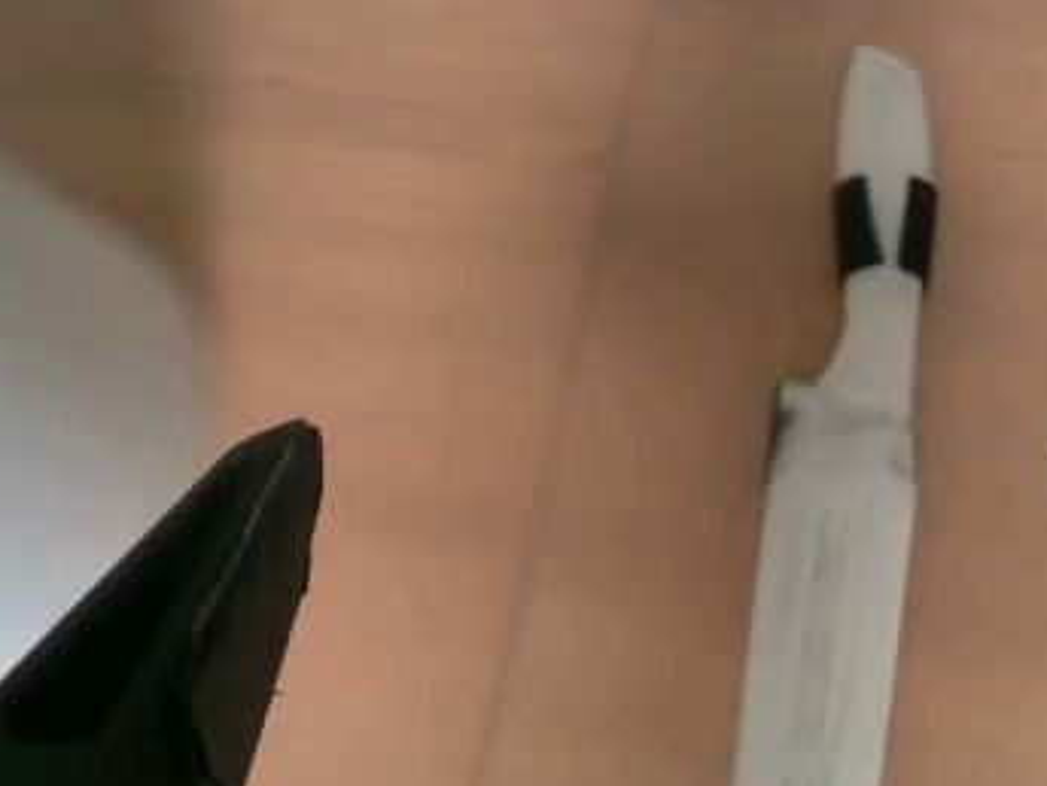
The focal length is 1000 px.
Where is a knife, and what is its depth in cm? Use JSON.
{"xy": [844, 534], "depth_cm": 29.8}
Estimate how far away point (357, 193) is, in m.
0.365
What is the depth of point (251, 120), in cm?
37.9
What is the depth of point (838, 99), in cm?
35.6
